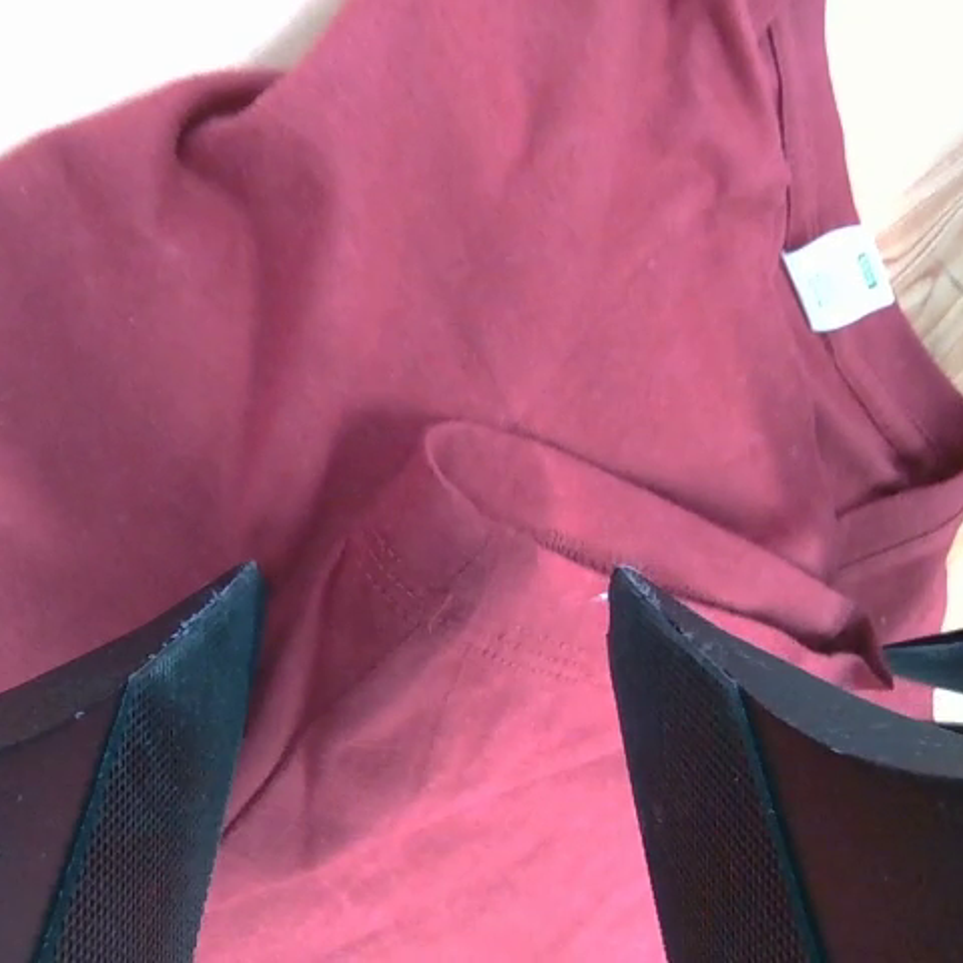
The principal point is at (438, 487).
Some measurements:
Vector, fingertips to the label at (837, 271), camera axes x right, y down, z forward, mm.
110, -79, 63

